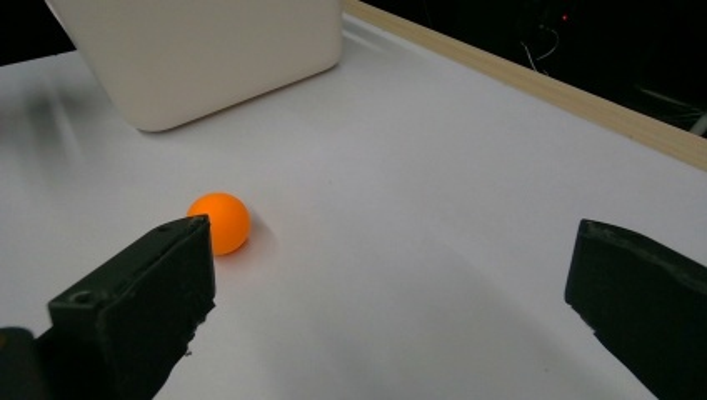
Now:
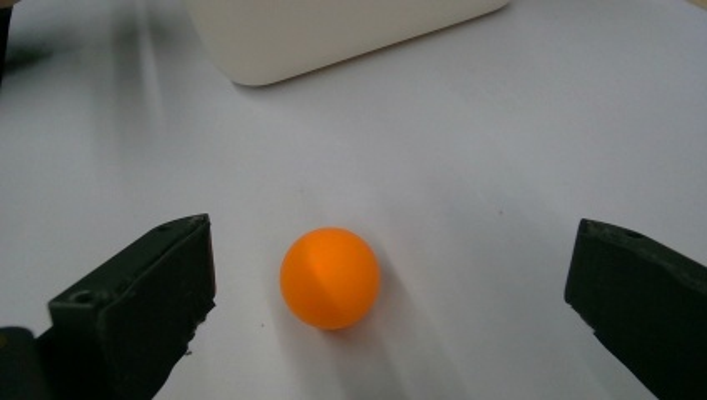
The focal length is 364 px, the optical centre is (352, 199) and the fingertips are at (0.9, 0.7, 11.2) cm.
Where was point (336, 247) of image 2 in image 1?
[218, 202]
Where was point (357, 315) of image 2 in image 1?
[236, 243]
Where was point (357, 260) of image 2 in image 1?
[232, 208]
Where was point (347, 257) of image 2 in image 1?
[226, 208]
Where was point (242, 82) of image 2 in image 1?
[147, 129]
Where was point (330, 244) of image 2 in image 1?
[215, 201]
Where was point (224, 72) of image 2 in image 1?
[131, 123]
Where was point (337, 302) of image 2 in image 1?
[221, 231]
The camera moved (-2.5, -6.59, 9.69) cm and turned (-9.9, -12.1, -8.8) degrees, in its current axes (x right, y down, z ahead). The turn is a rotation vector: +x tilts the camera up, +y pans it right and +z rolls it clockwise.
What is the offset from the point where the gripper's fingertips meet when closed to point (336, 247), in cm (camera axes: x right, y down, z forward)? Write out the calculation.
Match in image 1: (218, 202)
Lens distortion: small
Without the rotation = (218, 202) rotated by (9.9, 12.1, 8.8) degrees = (304, 126)
Disparity in y = 126 - 247 = -121 px
Pixels from centre = 126 - 199 = -73 px
Depth = (focal length * move down - pixels from centre * move ahead) / disparity = (364 * (-6.59) - (-73) * 9.69) / (-121) = (-2398.76 - (-707.37)) / (-121) = -1691.39 / (-121) = 14.0 cm
Right of the camera = (x - centre x) * depth / focal length = (336 - 352) * 14.0 / 364 = -0.6 cm
Down from the camera = (y - centre y) * depth / focal length = (247 - 199) * 14.0 / 364 = 1.8 cm
From the fingertips = (right, down, depth) - fingertips = (-0.6, 1.8, 14.0) - (0.9, 0.7, 11.2) = (-1.5, 1.1, 2.8) cm
If I closed now, would that point be between the fingertips? no
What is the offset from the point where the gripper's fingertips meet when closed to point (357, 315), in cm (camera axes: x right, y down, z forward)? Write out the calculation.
Match in image 1: (236, 243)
Lens distortion: small
Without the rotation = (236, 243) rotated by (9.9, 12.1, 8.8) degrees = (316, 168)
Disparity in y = 168 - 315 = -147 px
Pixels from centre = 168 - 199 = -31 px
Depth = (focal length * move down - pixels from centre * move ahead) / disparity = (364 * (-6.59) - (-31) * 9.69) / (-147) = (-2398.76 - (-300.39)) / (-147) = -2098.37 / (-147) = 14.3 cm
Right of the camera = (x - centre x) * depth / focal length = (357 - 352) * 14.3 / 364 = 0.2 cm
Down from the camera = (y - centre y) * depth / focal length = (315 - 199) * 14.3 / 364 = 4.6 cm
From the fingertips = (right, down, depth) - fingertips = (0.2, 4.6, 14.3) - (0.9, 0.7, 11.2) = (-0.7, 3.9, 3.1) cm
If I closed now, would that point be between the fingertips? no
